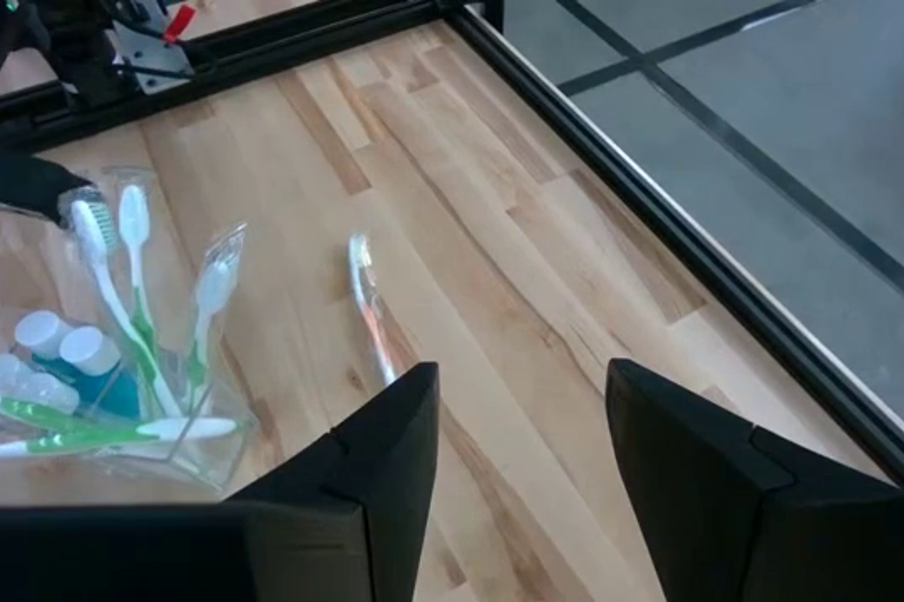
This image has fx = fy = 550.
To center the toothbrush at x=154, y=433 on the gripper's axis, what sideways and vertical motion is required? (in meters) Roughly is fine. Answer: Shift 0.19 m to the left and 0.12 m down.
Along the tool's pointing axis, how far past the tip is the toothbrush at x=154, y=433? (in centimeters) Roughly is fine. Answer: Roughly 16 cm.
